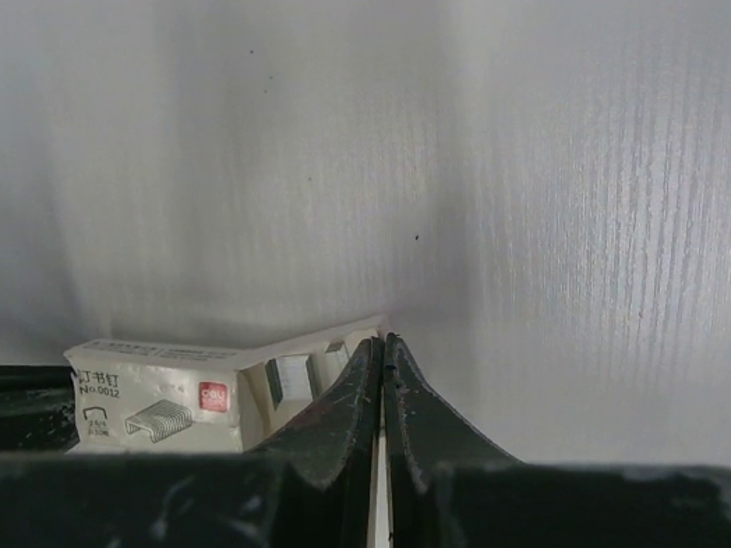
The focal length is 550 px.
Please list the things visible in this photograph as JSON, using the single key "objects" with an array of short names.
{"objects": ["open box of staples", "black gripper jaws", "dark object at the left edge", "pale grey surface"]}
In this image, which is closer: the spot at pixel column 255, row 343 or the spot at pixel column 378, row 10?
The spot at pixel column 378, row 10
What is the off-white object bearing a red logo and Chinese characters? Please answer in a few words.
An open box of staples.
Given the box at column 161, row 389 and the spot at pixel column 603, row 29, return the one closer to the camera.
The spot at pixel column 603, row 29
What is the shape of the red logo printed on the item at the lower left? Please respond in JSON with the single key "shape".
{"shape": "square with rounded corners"}
